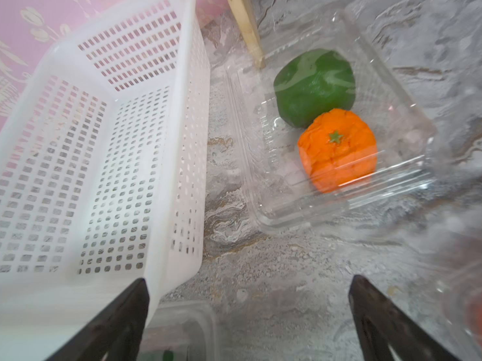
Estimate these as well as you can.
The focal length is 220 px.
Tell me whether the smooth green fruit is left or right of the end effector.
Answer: Right.
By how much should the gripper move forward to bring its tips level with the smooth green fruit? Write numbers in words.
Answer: Five inches.
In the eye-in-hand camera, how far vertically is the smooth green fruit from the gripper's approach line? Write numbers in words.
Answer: Up by two inches.
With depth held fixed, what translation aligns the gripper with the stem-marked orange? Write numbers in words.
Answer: Right by three inches and up by one inch.
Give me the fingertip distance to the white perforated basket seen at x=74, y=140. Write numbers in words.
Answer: Fourteen inches.
